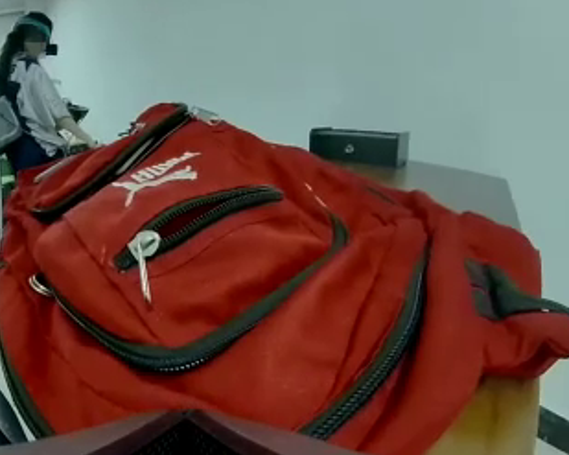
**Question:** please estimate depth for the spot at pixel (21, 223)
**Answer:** 8 in.

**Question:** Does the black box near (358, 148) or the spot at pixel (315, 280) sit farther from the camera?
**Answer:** The black box near (358, 148).

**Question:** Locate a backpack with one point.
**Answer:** (243, 297)

